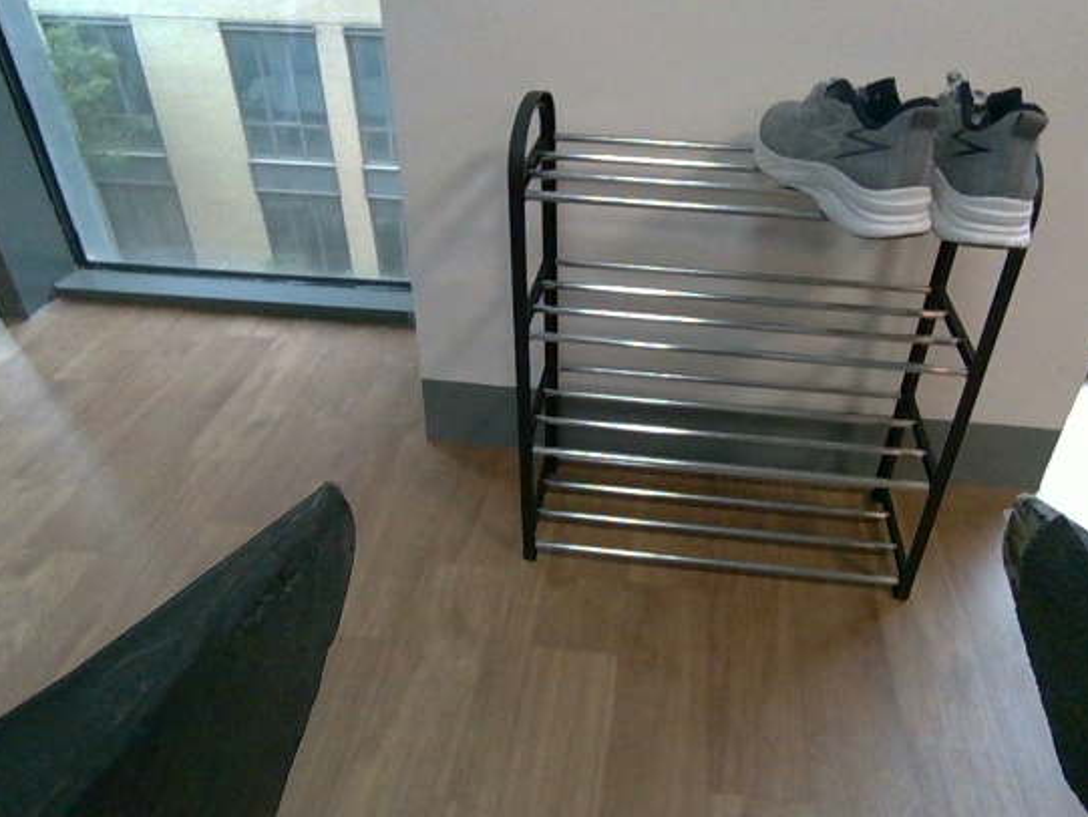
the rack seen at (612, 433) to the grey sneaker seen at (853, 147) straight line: 0.555m
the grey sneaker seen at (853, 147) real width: 0.153m
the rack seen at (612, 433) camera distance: 1.081m
